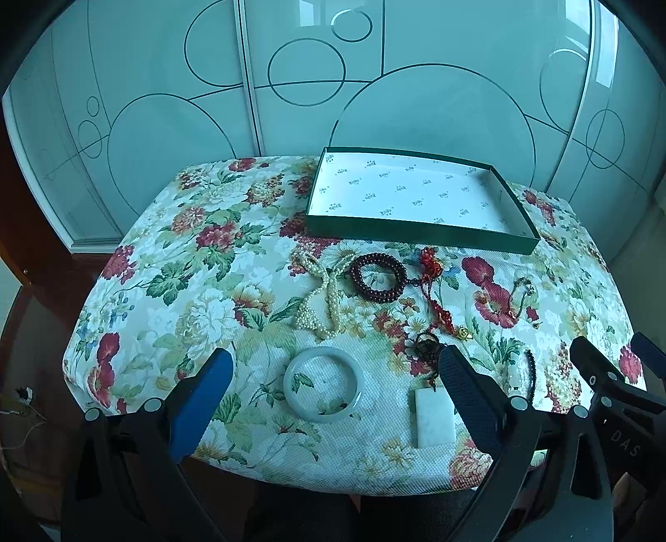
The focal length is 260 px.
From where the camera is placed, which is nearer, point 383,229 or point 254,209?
point 383,229

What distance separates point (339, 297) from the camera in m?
0.267

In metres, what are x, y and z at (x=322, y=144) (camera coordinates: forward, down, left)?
(0.491, -0.286, 0.028)

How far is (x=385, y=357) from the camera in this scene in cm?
22.3

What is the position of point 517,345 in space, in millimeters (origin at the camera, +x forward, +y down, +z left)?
(221, 72, -198)

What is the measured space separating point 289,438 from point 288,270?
179 mm

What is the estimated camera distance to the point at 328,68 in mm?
354

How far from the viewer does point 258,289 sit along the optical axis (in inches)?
10.73

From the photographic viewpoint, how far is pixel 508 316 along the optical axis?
0.243 meters

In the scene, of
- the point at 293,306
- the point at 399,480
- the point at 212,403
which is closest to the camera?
the point at 212,403

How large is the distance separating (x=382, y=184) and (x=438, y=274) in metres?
0.198

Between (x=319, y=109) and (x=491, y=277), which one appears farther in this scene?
(x=319, y=109)

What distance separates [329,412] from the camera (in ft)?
0.637

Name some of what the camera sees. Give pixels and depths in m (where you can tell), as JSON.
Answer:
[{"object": "floral cloth", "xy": [187, 267], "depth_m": 0.296}, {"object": "white stone pendant", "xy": [435, 417], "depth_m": 0.185}, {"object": "pale jade bangle", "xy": [323, 385]}, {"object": "pearl necklace", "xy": [321, 300]}, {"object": "shallow green box", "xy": [421, 236], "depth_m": 0.300}, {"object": "dark red bead bracelet", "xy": [378, 275]}]

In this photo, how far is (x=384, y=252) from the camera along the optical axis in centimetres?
30.4

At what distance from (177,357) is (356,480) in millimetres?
209

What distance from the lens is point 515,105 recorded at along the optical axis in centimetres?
33.1

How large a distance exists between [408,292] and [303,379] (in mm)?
142
